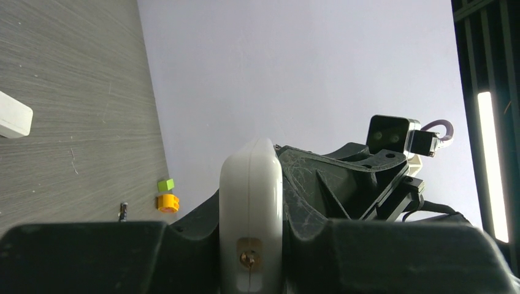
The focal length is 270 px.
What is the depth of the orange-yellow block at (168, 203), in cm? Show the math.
Physical span ≈ 4.9 cm
Endpoints: (157, 203), (178, 203)
Apparent span = 178 − 157 = 21 px
Distance = focal length × physical span / apparent span = 270 × 4.9 / 21 = 63.0 cm
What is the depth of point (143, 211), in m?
0.57
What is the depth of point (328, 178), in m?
0.19
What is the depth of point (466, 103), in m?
2.31
